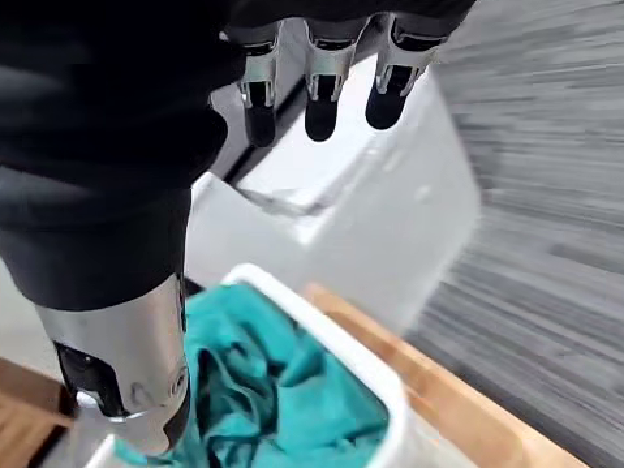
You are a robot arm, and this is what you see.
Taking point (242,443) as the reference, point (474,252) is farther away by 62.2 centimeters.
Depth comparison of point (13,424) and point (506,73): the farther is point (13,424).
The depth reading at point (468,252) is 98.2 centimeters.
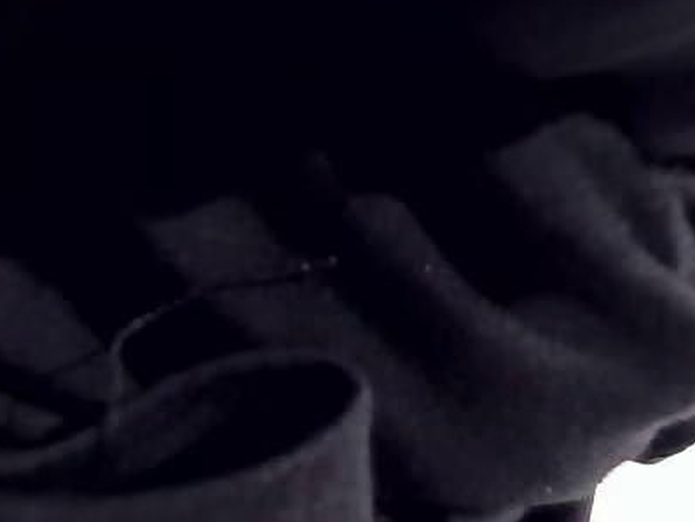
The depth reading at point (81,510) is 4.7 centimeters.
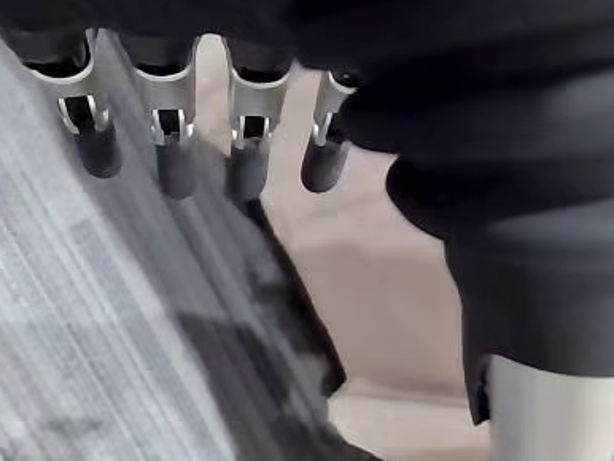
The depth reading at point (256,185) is 19.8 centimeters.
